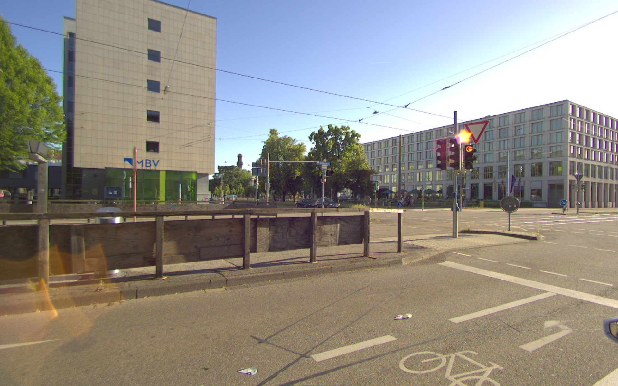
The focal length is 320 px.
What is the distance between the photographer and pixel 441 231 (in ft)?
42.5

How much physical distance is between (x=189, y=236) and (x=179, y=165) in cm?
3483

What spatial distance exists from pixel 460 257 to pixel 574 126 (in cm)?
8823

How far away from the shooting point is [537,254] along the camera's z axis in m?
8.32

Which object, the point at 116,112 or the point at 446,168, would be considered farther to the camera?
the point at 116,112

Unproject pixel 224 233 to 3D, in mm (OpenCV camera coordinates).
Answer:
(-1537, 649, 5612)

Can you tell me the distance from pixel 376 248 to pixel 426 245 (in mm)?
1955

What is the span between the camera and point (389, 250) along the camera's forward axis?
7.78 metres

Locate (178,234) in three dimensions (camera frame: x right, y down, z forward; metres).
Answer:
(-2.20, 0.61, 5.24)

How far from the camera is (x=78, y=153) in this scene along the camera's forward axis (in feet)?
106

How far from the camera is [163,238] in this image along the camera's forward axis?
202 inches

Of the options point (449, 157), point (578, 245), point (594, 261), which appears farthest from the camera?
point (449, 157)

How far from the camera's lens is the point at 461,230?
13.1m

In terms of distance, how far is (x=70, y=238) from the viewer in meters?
4.45

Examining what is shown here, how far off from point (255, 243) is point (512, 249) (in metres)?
7.34

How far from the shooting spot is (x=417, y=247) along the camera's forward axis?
8743 millimetres

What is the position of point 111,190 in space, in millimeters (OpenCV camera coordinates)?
(-18788, -416, 29764)

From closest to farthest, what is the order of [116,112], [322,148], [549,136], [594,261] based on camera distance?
[594,261] < [116,112] < [322,148] < [549,136]

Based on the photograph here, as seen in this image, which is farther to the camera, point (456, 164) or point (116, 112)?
point (116, 112)

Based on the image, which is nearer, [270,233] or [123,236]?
[123,236]

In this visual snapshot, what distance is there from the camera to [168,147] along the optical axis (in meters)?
36.6

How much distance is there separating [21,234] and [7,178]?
6924 centimetres

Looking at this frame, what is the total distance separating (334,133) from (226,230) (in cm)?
6235
